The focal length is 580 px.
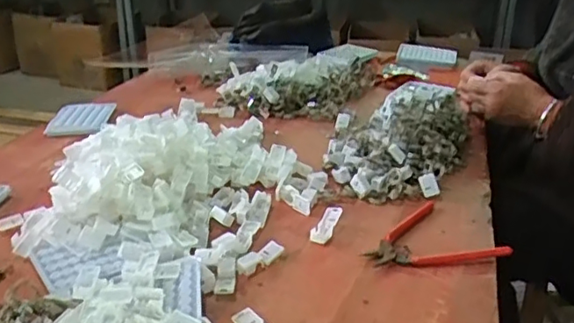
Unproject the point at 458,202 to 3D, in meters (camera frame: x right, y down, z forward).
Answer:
(0.212, 0.050, 0.716)

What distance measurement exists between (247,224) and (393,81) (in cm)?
56.8

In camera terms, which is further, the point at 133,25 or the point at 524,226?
the point at 133,25

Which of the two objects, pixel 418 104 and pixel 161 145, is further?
pixel 418 104

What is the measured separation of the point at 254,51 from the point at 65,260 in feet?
2.303

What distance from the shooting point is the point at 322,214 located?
67.9cm

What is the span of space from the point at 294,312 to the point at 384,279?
0.338 ft

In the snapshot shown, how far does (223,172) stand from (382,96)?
1.438ft

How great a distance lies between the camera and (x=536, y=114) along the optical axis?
89.0 cm

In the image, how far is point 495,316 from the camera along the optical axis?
519mm

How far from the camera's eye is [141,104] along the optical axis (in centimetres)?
104.9

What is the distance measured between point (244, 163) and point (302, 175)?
3.11 inches

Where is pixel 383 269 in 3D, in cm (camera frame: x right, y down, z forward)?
(9.7, 10.9, 58.9)

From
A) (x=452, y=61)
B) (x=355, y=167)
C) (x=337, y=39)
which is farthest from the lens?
(x=337, y=39)

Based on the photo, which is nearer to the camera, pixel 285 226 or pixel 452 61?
pixel 285 226

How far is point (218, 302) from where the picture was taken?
1.796 feet

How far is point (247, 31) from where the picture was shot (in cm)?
123.5

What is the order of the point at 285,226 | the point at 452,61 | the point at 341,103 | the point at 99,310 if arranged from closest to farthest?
the point at 99,310 → the point at 285,226 → the point at 341,103 → the point at 452,61

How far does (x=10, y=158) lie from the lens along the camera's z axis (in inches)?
32.96

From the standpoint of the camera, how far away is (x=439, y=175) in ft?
2.437

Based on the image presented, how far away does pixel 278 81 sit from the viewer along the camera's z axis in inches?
39.94

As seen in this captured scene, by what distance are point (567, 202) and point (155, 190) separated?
56.5 centimetres

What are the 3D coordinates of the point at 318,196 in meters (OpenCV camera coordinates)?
(0.038, 0.043, 0.716)
